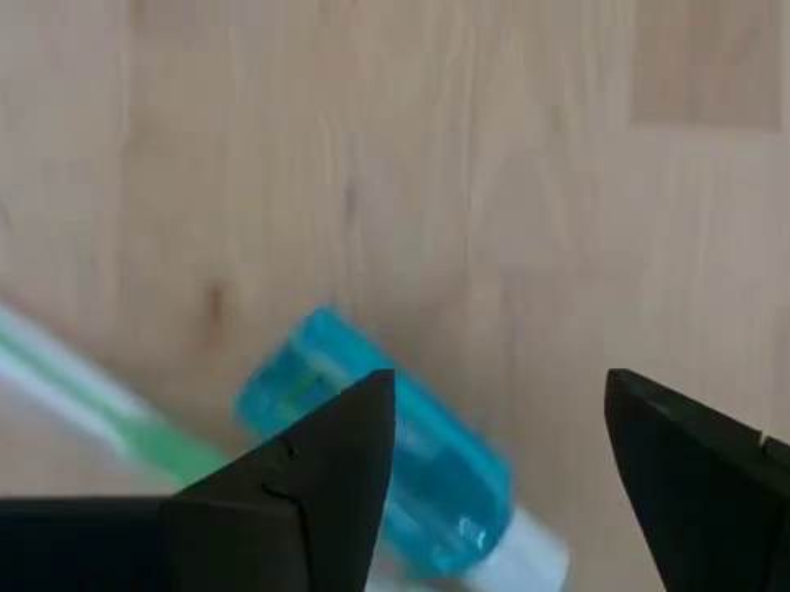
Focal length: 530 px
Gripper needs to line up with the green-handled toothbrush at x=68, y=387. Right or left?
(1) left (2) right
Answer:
(1) left
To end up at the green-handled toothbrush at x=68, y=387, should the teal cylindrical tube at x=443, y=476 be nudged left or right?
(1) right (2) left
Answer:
(2) left
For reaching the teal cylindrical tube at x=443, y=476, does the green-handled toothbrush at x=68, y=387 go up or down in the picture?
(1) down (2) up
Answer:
(1) down
